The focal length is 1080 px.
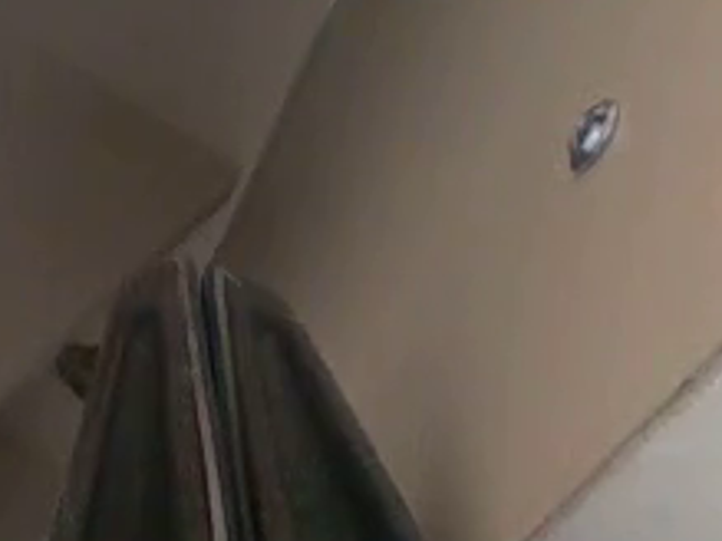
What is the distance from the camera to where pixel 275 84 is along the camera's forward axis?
49.2cm

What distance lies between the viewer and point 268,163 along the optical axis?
49.1 centimetres

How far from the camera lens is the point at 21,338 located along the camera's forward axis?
39.5 centimetres

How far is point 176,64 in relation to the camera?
19.95 inches

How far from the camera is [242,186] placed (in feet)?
1.698

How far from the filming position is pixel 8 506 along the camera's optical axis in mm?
658

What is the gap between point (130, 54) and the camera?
20.17 inches

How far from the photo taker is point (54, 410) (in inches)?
25.17

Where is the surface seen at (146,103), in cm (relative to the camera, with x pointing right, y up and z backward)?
(-10.5, 8.2, -52.2)

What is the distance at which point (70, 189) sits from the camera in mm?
464
